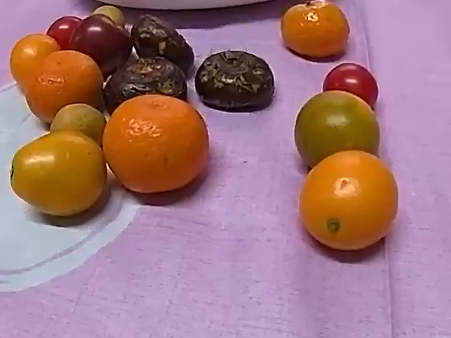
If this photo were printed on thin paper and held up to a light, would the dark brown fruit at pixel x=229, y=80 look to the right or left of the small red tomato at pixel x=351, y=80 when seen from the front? Left.
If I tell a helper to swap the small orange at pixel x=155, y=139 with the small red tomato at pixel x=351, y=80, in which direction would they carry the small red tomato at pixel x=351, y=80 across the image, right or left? Left.
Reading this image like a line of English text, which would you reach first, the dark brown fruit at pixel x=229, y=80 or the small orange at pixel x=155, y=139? The small orange.
